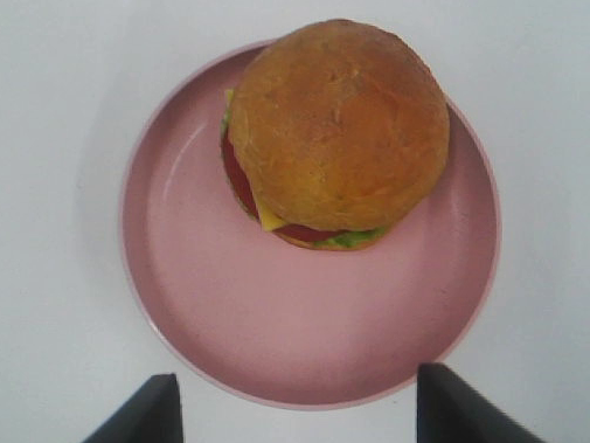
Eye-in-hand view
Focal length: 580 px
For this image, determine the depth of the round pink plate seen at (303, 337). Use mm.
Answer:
about 334 mm
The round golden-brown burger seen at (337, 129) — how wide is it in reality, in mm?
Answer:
about 114 mm
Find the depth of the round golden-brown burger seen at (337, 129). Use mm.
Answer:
about 251 mm
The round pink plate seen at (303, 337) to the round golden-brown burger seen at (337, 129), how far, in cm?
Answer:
about 13.1 cm
